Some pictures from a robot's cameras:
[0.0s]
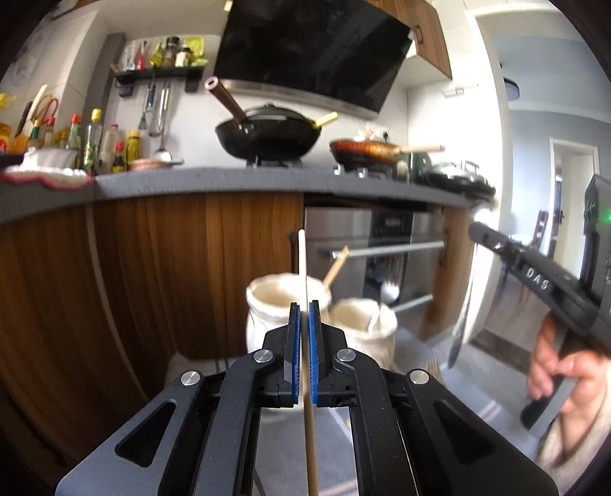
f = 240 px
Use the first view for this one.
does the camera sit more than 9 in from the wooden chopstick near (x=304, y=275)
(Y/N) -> N.
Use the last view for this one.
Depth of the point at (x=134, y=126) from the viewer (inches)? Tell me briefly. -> Maybe 26.6 in.
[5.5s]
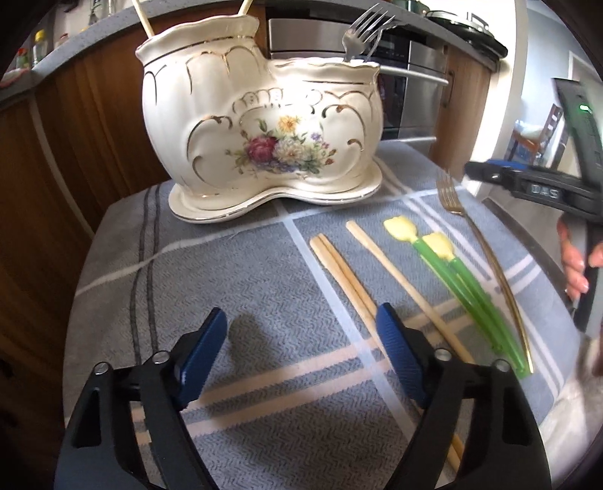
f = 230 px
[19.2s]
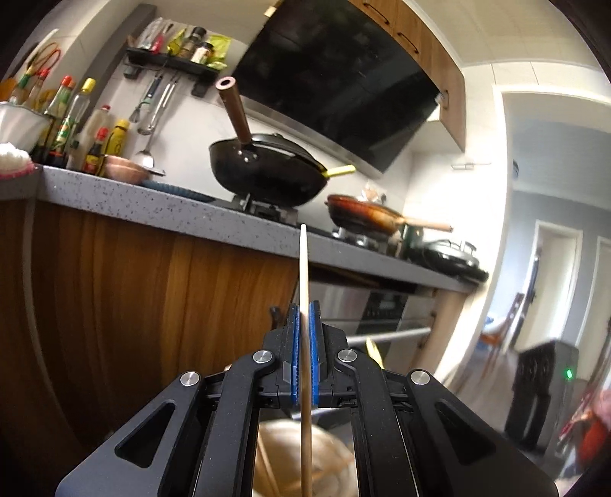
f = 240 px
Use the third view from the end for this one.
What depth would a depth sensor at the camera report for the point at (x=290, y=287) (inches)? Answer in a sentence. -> That's 10.5 in.
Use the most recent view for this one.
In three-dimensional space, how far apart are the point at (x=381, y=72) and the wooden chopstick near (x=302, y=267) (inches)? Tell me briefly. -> Around 40.3 in, point to point.
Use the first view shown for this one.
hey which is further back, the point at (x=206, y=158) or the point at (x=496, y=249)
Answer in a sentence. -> I think the point at (x=206, y=158).
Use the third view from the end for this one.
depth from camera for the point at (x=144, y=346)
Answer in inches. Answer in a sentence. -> It's about 16.9 in away.
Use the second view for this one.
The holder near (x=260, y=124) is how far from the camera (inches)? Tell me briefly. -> About 4.8 in from the camera.
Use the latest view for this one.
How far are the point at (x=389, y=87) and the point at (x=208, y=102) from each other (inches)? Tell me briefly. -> Somewhere around 30.3 in.
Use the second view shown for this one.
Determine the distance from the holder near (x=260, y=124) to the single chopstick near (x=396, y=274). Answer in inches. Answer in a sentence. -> The distance is about 5.0 in.
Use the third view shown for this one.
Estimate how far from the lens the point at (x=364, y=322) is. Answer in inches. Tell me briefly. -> Roughly 21.4 in.
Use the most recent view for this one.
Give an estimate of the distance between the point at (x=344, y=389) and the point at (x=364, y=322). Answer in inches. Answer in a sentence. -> They're about 20.1 in apart.
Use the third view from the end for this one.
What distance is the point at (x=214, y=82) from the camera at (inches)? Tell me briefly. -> About 14.2 in.
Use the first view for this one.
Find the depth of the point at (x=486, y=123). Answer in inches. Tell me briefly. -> About 31.8 in.
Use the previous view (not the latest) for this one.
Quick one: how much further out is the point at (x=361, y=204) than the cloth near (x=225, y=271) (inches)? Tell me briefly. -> Around 1.8 in, I think.
